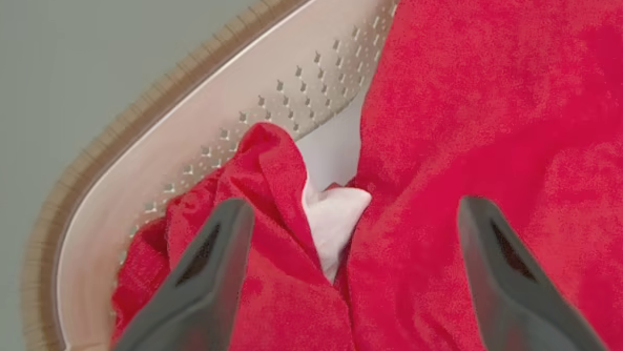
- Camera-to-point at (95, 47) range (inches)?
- 16.0 inches
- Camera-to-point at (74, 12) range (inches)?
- 16.4 inches
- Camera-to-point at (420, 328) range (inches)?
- 8.1 inches
